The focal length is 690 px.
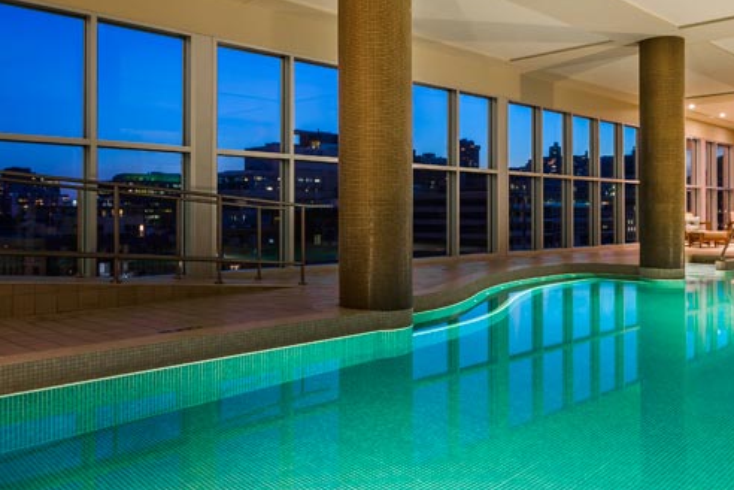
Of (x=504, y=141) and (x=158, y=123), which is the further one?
(x=504, y=141)

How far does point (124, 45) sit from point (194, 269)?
2577mm

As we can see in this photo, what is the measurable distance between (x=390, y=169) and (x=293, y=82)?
3.69 metres

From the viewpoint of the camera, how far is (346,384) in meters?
4.37

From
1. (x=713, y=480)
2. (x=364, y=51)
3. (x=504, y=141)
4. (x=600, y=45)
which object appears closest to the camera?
(x=713, y=480)

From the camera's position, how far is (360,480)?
9.45ft

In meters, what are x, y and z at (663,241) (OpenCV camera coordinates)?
(4.06, -0.06, 9.07)

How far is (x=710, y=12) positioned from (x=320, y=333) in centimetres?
616

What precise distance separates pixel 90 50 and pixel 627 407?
5.97 meters

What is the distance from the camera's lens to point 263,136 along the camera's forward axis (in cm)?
849

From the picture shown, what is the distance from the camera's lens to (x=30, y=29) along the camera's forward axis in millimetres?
6887

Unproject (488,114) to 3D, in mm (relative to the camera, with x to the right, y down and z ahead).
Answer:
(2096, -2226, 11376)

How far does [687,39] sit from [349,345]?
687cm

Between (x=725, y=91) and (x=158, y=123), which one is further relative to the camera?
(x=725, y=91)

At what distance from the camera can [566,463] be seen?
2.95 m

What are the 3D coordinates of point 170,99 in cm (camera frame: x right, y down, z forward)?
(-216, -164, 777)

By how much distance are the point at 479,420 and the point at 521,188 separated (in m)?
8.74

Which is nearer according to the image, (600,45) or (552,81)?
(600,45)

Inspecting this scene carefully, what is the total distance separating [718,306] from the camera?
7.14 metres

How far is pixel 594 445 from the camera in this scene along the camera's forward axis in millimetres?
3150

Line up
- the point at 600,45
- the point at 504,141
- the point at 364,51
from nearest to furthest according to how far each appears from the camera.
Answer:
the point at 364,51 → the point at 600,45 → the point at 504,141

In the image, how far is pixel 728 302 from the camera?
7.46 m

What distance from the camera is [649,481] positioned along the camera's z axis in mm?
2722
